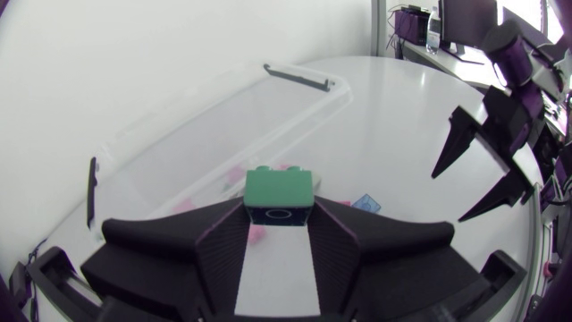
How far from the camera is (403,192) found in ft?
0.911

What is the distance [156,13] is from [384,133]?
596 millimetres

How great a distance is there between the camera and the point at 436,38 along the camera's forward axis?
0.732m

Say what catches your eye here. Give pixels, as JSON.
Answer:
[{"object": "clear container", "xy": [188, 134]}, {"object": "green brick", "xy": [280, 190]}]

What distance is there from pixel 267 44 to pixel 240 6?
0.169 m

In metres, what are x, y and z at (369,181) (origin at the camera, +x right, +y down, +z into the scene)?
(0.152, 0.058, 0.308)

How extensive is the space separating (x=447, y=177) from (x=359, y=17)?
3.621ft

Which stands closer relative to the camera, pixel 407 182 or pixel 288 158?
pixel 407 182

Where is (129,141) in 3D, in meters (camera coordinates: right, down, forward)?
(-0.185, -0.005, 0.204)

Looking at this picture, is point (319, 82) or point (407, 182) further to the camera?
point (407, 182)

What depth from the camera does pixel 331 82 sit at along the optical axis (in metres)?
0.227

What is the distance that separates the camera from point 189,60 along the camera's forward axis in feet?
1.547

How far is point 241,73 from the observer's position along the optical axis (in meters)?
0.298

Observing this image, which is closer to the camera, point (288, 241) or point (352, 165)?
point (288, 241)

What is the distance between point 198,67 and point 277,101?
0.326 metres

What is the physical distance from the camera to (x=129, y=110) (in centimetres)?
40.1

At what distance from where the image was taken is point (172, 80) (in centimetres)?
45.9

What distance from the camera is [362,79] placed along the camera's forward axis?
59.1 cm
